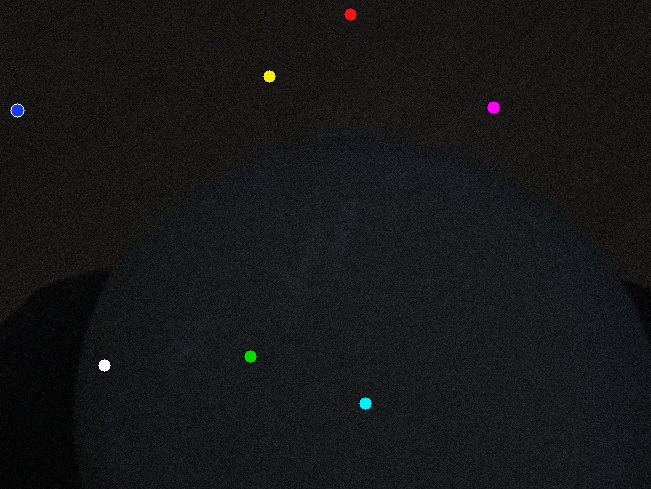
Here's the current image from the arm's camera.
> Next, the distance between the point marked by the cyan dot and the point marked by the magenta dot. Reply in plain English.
Between the point marked by the cyan dot and the point marked by the magenta dot, the distance is 22.2 centimeters.
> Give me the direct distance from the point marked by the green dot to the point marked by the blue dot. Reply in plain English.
The actual distance between the point marked by the green dot and the point marked by the blue dot is close to 23.5 centimeters.
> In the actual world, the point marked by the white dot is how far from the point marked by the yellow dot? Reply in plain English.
The point marked by the yellow dot lies at a distance from the point marked by the white dot of about 22.0 centimeters.
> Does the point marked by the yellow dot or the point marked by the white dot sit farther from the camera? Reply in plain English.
Of the point marked by the yellow dot and the point marked by the white dot, the one sitting further away is the point marked by the yellow dot.
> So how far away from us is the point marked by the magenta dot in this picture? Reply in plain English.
The camera is separated from the point marked by the magenta dot by 27.0 centimeters.
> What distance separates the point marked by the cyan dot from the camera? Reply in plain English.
The range from the camera to the point marked by the cyan dot is 6.7 centimeters.
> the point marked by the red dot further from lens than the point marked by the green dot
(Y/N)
Y
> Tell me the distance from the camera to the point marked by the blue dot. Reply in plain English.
Seen from the camera, the point marked by the blue dot lies at a depth of 26.3 centimeters.
